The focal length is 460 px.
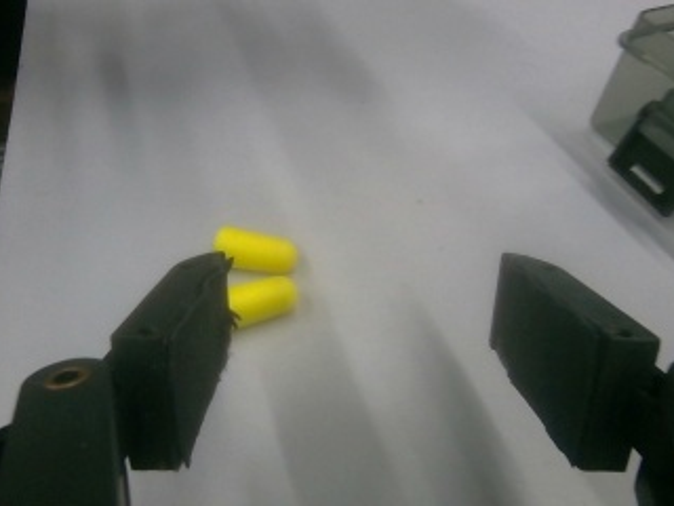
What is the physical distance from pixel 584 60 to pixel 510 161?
82 mm

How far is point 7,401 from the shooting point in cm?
11.9

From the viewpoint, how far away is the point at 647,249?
0.15 meters

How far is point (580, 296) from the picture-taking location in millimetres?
75

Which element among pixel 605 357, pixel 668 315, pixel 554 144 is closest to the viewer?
pixel 605 357

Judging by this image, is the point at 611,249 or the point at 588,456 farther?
the point at 611,249

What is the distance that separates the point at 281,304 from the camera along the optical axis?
12.9cm

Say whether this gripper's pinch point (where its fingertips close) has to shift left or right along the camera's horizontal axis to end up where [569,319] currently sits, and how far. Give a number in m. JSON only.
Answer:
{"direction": "right", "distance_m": 0.030}

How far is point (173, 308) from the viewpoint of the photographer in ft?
0.23

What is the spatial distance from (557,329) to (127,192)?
149 millimetres

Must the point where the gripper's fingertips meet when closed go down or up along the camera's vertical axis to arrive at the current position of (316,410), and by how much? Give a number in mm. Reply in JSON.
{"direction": "down", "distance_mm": 34}

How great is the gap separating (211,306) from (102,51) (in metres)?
0.20

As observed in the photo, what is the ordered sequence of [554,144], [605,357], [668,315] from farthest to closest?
[554,144]
[668,315]
[605,357]

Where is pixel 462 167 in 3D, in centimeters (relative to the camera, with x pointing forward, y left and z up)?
(17.0, -4.6, 3.1)

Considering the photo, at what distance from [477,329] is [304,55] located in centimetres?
15.5

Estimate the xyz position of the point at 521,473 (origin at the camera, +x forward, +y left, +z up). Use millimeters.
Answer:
(109, -43, -52)

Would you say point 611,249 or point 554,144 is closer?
point 611,249

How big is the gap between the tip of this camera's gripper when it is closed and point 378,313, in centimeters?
2.5

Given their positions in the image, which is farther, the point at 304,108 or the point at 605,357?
the point at 304,108

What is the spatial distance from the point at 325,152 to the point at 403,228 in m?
0.05

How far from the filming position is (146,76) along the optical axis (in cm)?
21.0

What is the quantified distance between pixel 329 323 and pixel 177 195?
0.250 ft

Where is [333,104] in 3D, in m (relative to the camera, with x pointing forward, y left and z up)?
(0.195, 0.001, 0.063)

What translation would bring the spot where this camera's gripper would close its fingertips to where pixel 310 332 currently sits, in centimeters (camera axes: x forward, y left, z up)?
(1.8, 1.3, -1.6)

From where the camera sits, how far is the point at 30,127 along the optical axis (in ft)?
0.62

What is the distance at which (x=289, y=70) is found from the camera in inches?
8.29

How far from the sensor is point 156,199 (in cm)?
16.3
